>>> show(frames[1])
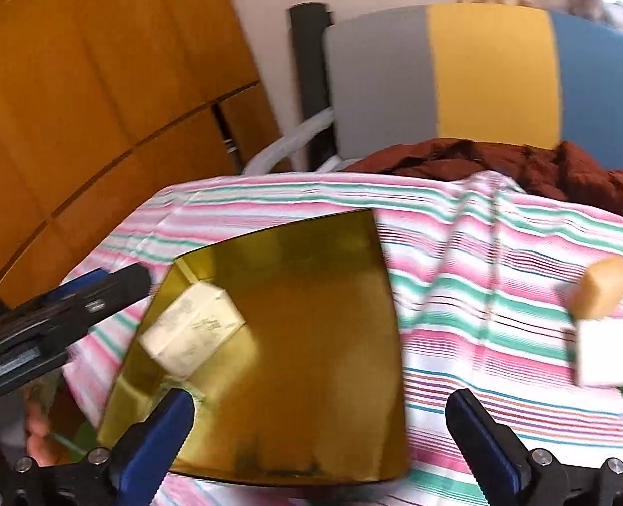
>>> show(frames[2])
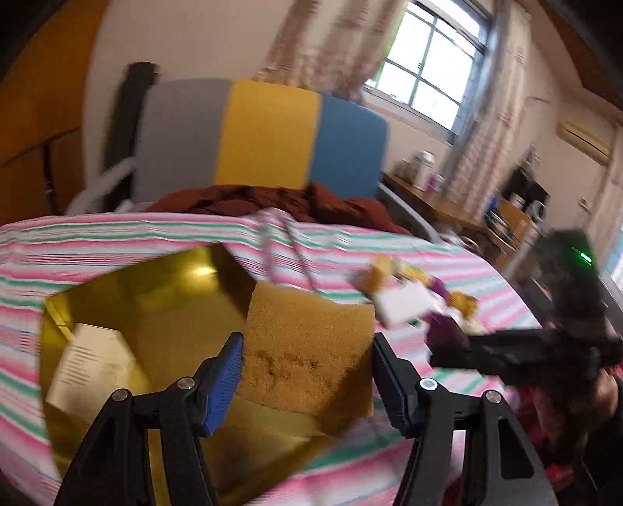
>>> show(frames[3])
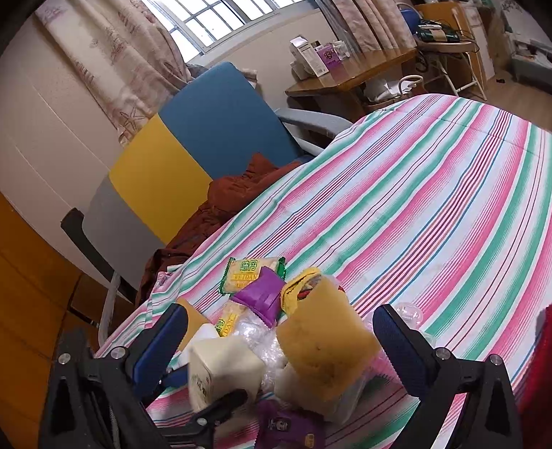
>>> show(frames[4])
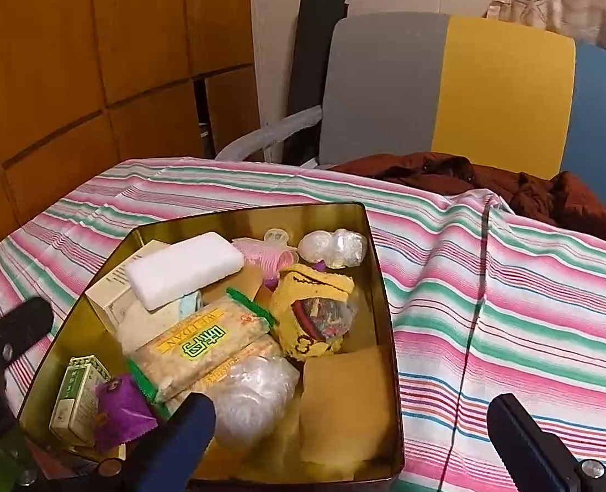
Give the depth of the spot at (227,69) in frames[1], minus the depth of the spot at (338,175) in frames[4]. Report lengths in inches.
25.5 inches.
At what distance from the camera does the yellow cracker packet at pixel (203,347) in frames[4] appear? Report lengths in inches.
Approximately 8.5 inches.
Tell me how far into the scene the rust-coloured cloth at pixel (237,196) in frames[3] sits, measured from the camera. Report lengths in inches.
Approximately 18.1 inches.
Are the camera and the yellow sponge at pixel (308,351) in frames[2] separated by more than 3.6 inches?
Yes.
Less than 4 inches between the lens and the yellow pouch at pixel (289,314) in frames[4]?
No.
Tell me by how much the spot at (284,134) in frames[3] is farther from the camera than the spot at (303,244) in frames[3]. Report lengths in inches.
Approximately 23.0 inches.
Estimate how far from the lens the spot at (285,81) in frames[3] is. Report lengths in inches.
Approximately 42.1 inches.
